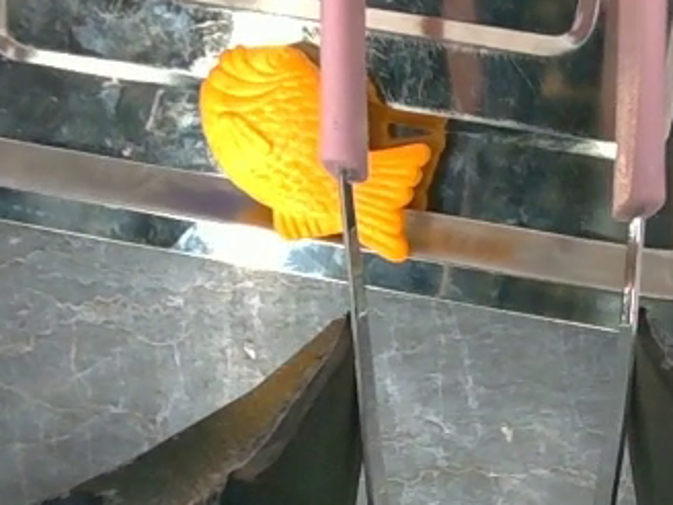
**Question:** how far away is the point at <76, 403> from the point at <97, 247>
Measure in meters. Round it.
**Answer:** Somewhere around 0.05 m.

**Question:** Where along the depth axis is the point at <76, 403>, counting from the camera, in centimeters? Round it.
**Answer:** Roughly 27 cm.

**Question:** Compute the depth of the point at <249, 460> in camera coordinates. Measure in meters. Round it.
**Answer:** Around 0.09 m.

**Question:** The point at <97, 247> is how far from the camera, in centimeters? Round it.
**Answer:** I'd say 26 cm.

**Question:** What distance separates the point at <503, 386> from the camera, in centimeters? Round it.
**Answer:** 23 cm from the camera.

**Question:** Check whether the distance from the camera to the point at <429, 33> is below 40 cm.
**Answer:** yes

